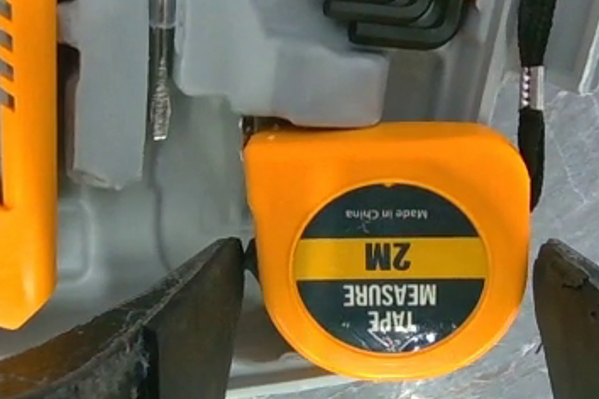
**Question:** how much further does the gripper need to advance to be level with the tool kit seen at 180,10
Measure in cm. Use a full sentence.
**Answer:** Only counting the approach direction, the tool kit seen at 180,10 is forward of the fingertip plane by 2 centimeters.

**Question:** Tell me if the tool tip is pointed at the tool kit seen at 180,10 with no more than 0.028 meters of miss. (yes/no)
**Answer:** no

